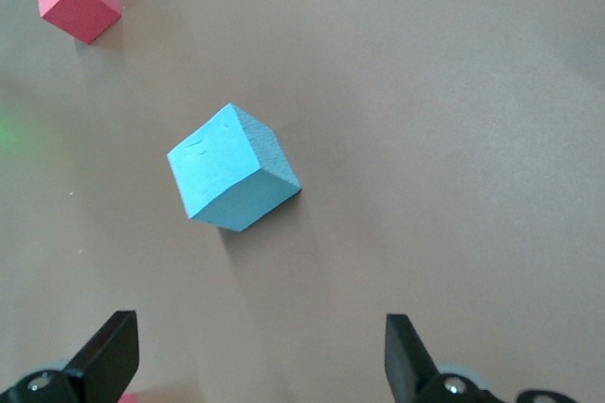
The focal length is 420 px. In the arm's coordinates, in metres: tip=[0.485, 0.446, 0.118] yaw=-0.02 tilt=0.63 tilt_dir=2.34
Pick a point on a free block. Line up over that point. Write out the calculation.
Free block: pixel (231, 168)
Where the gripper would land: (366, 314)
Error right in the image ≈ -0.067 m
Error up in the image ≈ 0.093 m
Image right, in the arm's axes = (cos(yaw), sin(yaw)) = (cos(-0.02), sin(-0.02)) = (1.000, -0.020)
Image up, in the arm's axes = (-sin(yaw), cos(yaw)) = (0.020, 1.000)
Move = error right × image right + error up × image up = -0.067 × (1.000, -0.020) + 0.093 × (0.020, 1.000) = (-0.065, 0.094) m
Goal = tip + move = (0.485, 0.446) + (-0.065, 0.094) = (0.420, 0.540) m
Distance to move = √((-0.065)² + 0.094²) = 0.114 m
Lined up before moving (within 0.02 m)? 0.114 ≥ 0.02, so no
